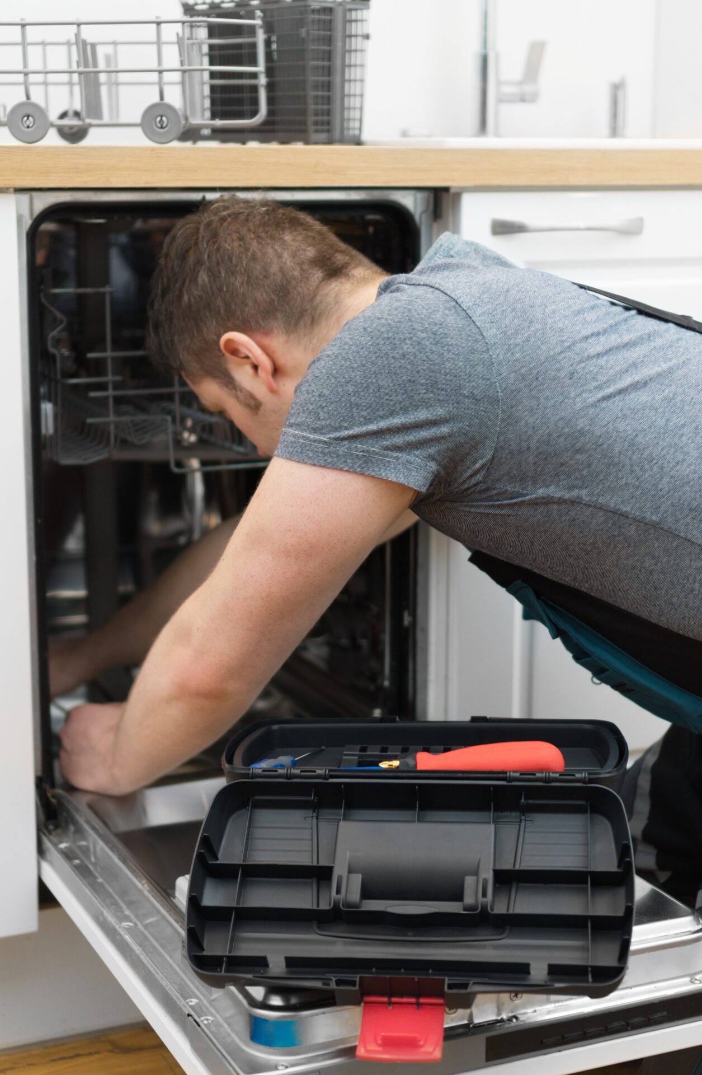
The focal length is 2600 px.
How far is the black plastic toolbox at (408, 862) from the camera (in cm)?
223.3
